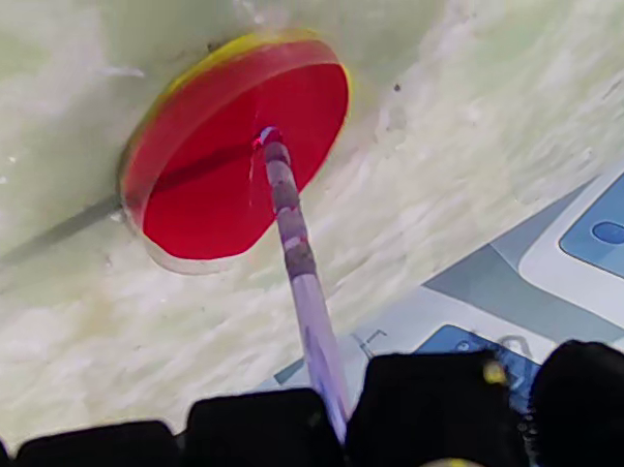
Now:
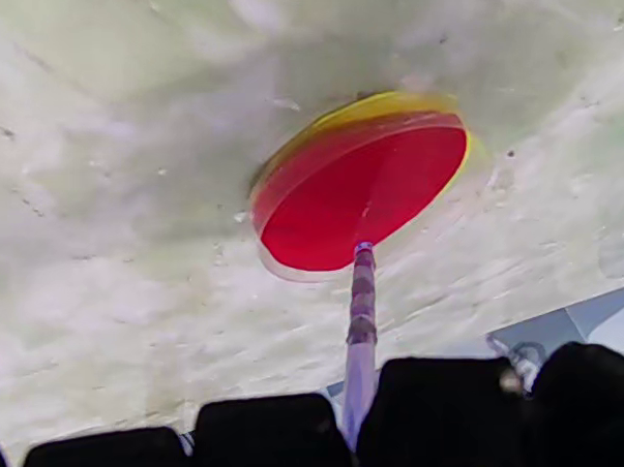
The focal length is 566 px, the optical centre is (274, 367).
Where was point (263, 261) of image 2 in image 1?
[157, 260]
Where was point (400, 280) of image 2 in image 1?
[317, 249]
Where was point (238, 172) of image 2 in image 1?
[96, 162]
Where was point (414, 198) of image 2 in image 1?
[305, 157]
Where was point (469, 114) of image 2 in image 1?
[340, 47]
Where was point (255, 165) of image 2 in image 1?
[114, 151]
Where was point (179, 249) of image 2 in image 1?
[57, 266]
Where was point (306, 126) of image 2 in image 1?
[160, 93]
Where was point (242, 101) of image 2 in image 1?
[71, 77]
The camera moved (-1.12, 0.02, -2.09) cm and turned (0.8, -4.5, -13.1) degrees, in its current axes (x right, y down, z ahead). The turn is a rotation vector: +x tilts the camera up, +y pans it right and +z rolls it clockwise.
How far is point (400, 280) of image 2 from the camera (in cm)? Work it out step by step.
Same point in image 1: (317, 249)
Lens distortion: small
Corrected for the turn = (317, 249) rotated by (-0.8, 4.5, 13.1) degrees = (387, 274)
Parallax in x = 387 - 400 = -13 px
Pixels from centre = 387 - 274 = 113 px
Depth = (focal length * move right - pixels from centre * move ahead) / parallax = (566 * (-1.12) - 113 * (-2.09)) / (-13) = (-633.92 - (-236.17)) / (-13) = -397.75 / (-13) = 30.6 cm
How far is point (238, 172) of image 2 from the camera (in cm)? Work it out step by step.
Same point in image 1: (96, 162)
Lens distortion: small
Corrected for the turn = (96, 162) rotated by (-0.8, 4.5, 13.1) degrees = (193, 145)
Parallax in x = 193 - 238 = -45 px
Pixels from centre = 193 - 274 = -81 px
Depth = (focal length * move right - pixels from centre * move ahead) / parallax = (566 * (-1.12) - (-81) * (-2.09)) / (-45) = (-633.92 - 169.29) / (-45) = -803.21 / (-45) = 17.8 cm
